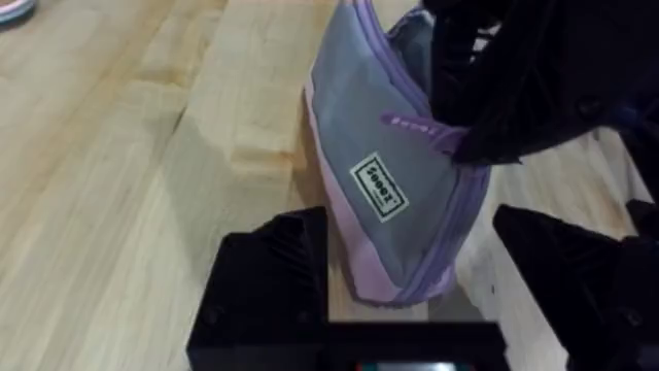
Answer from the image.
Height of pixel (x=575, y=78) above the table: 17 cm.
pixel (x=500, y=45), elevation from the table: 16 cm.
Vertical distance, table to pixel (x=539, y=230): 12 cm.
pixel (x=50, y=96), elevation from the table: 0 cm.
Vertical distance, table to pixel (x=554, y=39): 17 cm.
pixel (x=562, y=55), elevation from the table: 17 cm.
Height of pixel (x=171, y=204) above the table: 0 cm.
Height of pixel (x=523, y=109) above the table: 15 cm.
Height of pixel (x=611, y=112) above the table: 17 cm.
